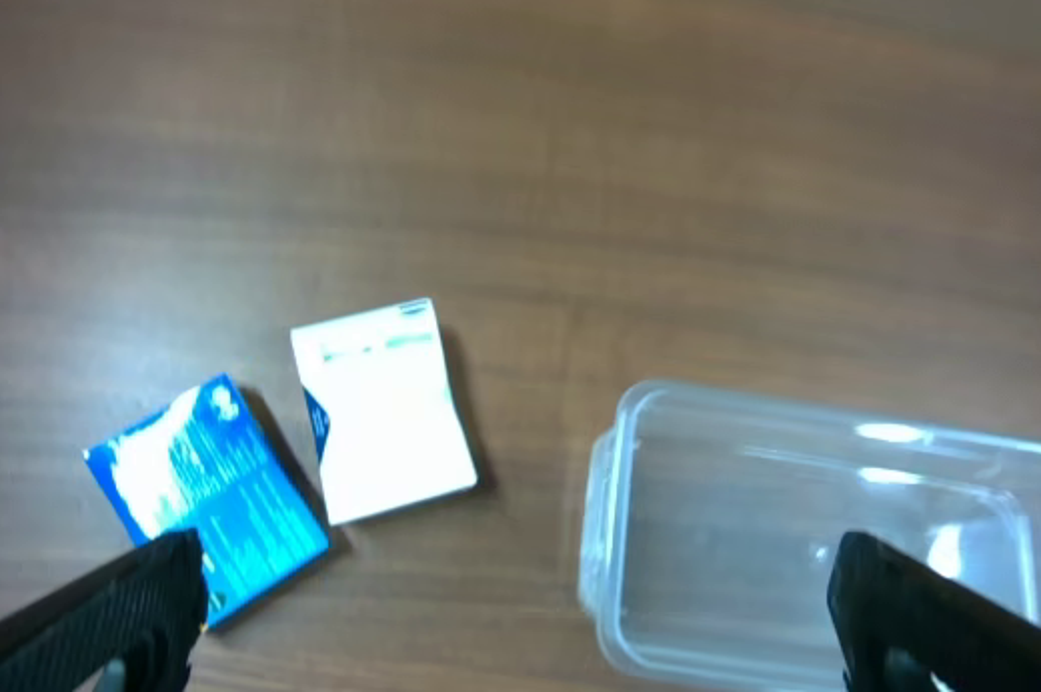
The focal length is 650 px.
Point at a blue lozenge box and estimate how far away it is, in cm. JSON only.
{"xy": [189, 473], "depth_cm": 33.6}
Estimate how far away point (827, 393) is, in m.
0.433
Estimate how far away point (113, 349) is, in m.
0.381
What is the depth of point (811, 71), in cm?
51.2
